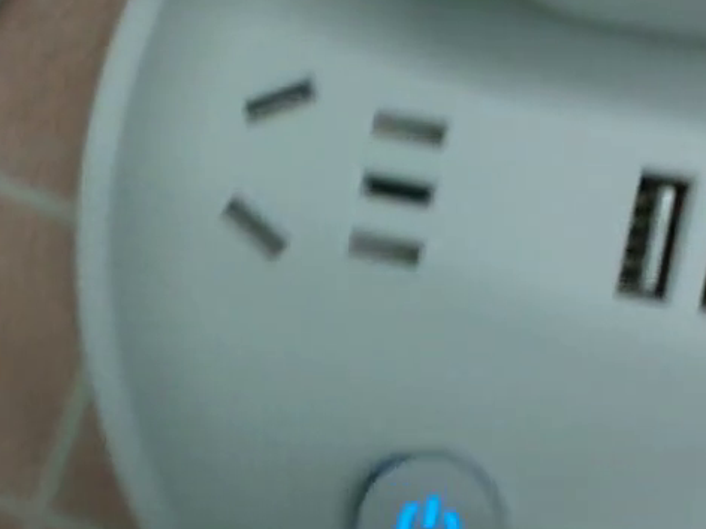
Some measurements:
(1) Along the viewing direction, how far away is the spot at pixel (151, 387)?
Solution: 14.7 cm or so.
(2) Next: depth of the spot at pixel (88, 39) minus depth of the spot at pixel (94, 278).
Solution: Looks like 2.5 cm.
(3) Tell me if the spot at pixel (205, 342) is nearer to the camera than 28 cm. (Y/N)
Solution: Y.
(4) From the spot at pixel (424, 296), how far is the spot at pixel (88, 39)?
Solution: The distance is about 6.1 cm.
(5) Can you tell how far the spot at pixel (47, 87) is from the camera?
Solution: The camera is 17.5 cm from the spot at pixel (47, 87).
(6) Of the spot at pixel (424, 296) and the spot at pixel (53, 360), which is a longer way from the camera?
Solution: The more distant is the spot at pixel (53, 360).
